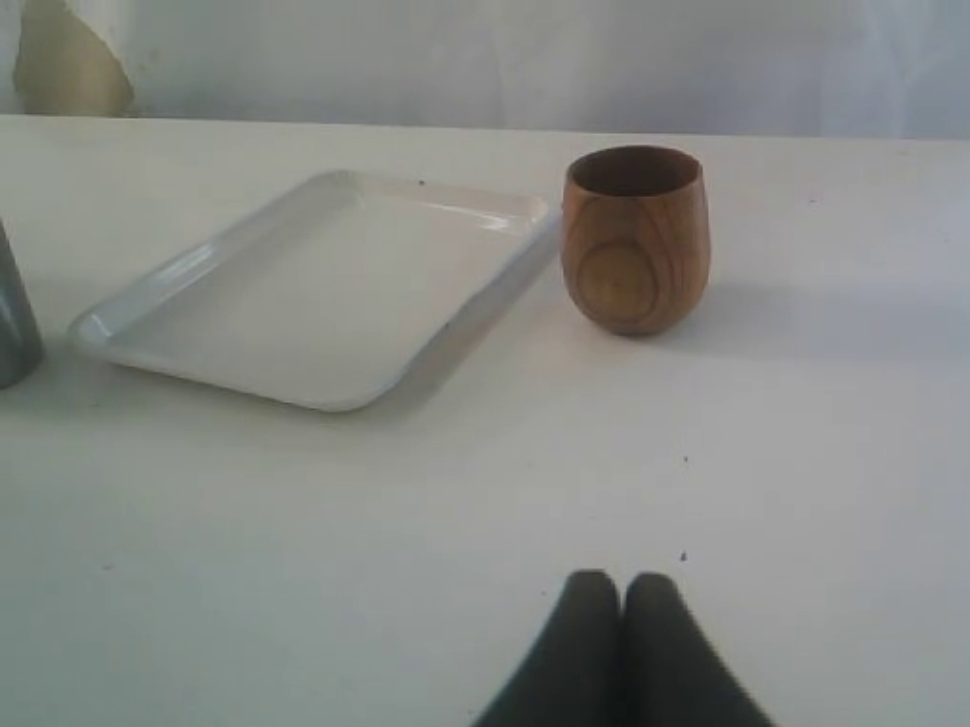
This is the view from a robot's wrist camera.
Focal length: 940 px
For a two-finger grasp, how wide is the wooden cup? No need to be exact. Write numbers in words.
Seven centimetres

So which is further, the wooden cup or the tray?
The tray

